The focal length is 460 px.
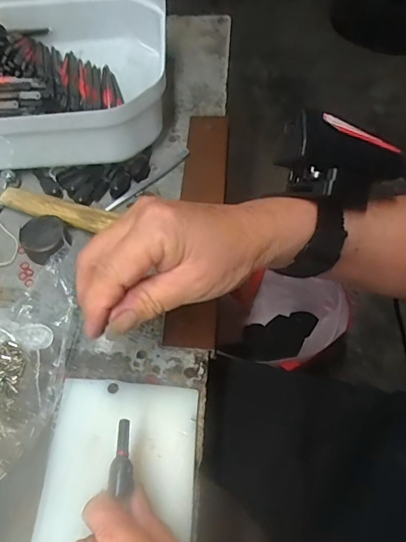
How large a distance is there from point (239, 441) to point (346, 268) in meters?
0.181

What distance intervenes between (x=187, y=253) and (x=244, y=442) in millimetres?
220

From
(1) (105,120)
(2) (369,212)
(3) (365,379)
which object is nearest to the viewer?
(2) (369,212)

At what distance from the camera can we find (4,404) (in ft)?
0.997

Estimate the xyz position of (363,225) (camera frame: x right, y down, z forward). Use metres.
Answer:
(0.096, -0.026, 0.292)

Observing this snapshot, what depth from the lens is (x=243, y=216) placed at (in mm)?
262

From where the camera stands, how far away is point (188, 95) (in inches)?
19.92

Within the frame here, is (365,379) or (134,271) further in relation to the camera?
(365,379)

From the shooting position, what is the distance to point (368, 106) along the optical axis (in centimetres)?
167.9

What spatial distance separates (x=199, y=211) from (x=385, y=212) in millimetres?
131

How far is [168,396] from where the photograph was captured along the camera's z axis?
30.4 centimetres

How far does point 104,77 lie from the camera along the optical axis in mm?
525

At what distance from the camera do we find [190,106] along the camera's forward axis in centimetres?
49.7

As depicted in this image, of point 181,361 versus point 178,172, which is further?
point 178,172

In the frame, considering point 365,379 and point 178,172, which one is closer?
point 178,172

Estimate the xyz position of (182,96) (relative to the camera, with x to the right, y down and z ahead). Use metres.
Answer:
(-0.024, -0.181, 0.503)

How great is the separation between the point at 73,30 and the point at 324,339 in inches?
27.75

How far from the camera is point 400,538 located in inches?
8.94

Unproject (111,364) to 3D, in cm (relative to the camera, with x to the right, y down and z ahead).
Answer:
(-6.7, 6.8, 32.5)

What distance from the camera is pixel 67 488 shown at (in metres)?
0.272

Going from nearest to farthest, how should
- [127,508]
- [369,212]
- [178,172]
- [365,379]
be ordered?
[127,508]
[369,212]
[178,172]
[365,379]

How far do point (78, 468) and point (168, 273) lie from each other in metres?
0.142

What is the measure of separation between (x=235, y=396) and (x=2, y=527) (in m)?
0.230
